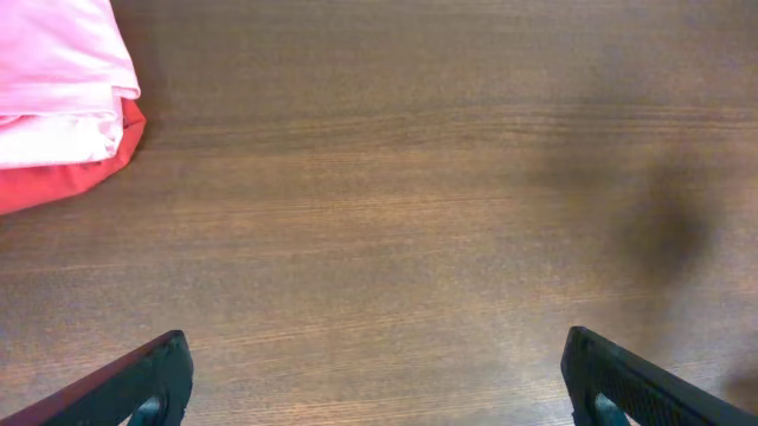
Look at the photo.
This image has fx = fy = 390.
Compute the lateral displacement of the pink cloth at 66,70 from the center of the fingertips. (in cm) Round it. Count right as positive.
-26
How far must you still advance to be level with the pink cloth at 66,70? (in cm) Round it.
26
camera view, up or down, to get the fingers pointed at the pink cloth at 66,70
up
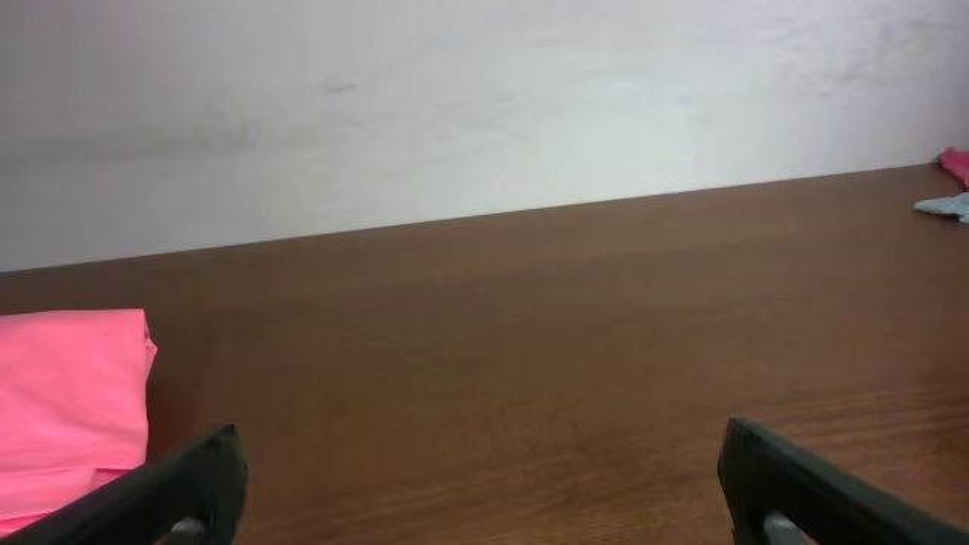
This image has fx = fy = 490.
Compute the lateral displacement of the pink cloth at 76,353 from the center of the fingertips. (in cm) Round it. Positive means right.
-27
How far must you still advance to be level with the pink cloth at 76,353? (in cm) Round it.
19
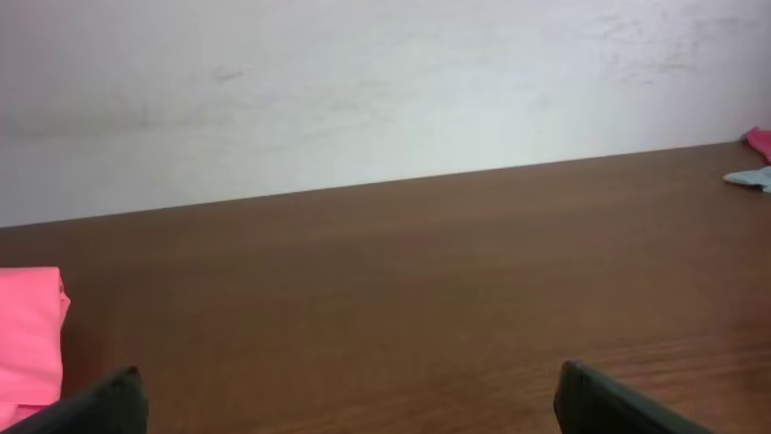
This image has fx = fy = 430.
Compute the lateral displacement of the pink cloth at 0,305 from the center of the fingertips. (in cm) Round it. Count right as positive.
-27
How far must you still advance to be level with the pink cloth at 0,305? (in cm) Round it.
19
